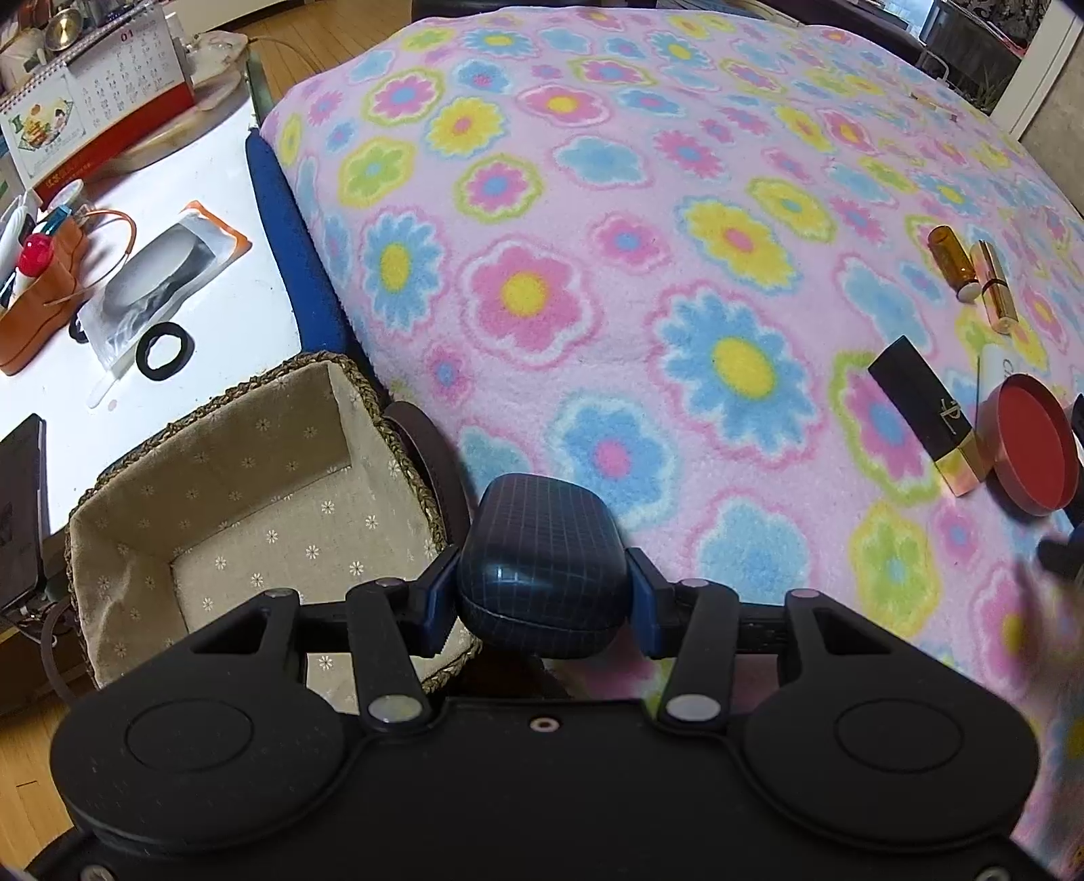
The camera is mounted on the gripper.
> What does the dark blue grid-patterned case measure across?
about 4.3cm
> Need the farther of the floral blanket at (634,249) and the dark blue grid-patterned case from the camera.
the floral blanket
